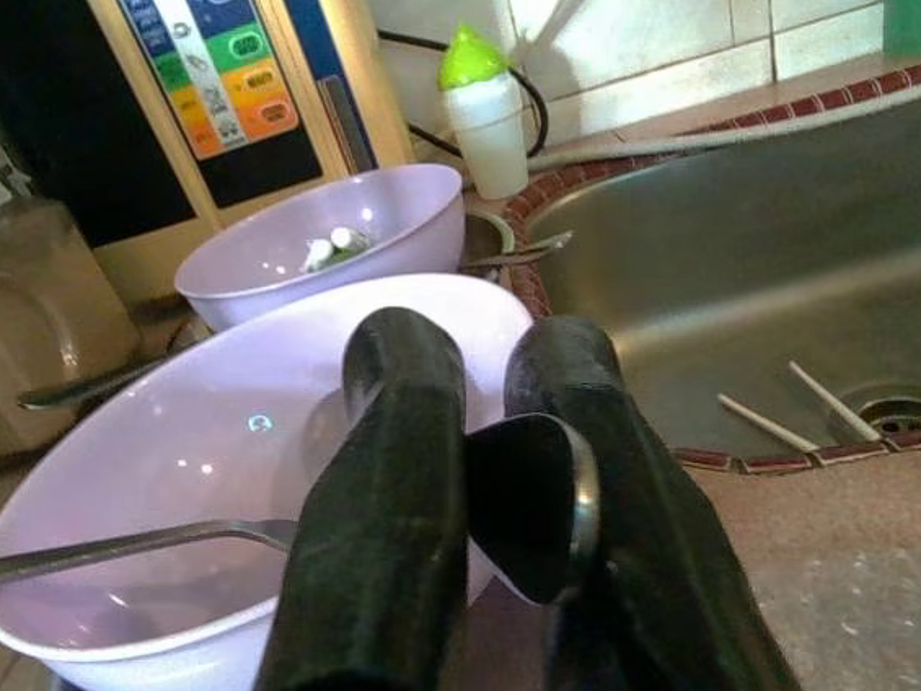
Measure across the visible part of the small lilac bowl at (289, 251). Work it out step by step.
Physical span: about 13.6 cm
Edges: (175, 281), (463, 207)
Apparent span = sqrt((463 - 175)^2 + (281 - 207)^2) = 297 px
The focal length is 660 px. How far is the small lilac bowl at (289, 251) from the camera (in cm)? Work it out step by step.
Distance from the camera = focal length * physical span / apparent span = 660 * 13.6 / 297 = 30.2 cm
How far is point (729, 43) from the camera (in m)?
0.510
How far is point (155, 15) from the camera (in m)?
0.352
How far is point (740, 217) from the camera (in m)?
0.476
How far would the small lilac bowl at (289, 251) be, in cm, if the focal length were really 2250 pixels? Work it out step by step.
Distance from the camera = focal length * physical span / apparent span = 2250 * 13.6 / 297 = 103.0 cm
